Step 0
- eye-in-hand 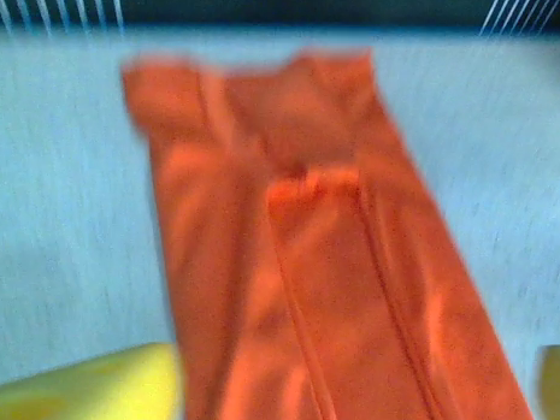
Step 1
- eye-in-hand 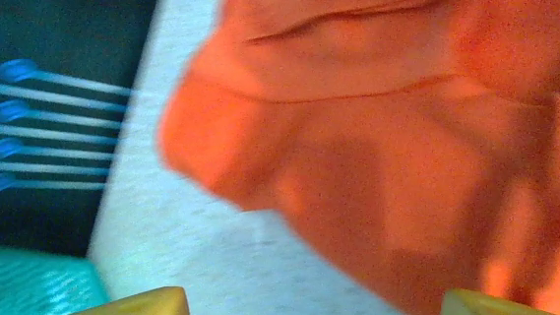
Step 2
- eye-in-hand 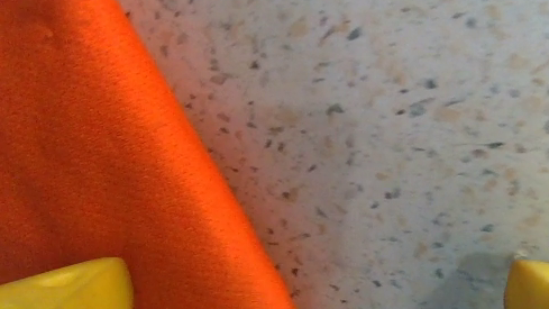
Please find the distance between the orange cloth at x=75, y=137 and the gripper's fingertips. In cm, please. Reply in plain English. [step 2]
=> Distance from the fingertips to the orange cloth at x=75, y=137: 6.3 cm.
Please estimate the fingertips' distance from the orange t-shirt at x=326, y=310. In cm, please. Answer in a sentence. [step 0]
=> The orange t-shirt at x=326, y=310 sits 29.6 cm from the gripper's fingertips.
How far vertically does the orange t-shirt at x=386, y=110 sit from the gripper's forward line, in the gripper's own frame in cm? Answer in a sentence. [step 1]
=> The up/down offset of the orange t-shirt at x=386, y=110 from the tool axis, in the gripper's own frame, is 2.2 cm up.
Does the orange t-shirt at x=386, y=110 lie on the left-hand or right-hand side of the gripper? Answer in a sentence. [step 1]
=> The side of the gripper that the orange t-shirt at x=386, y=110 is on is the right.
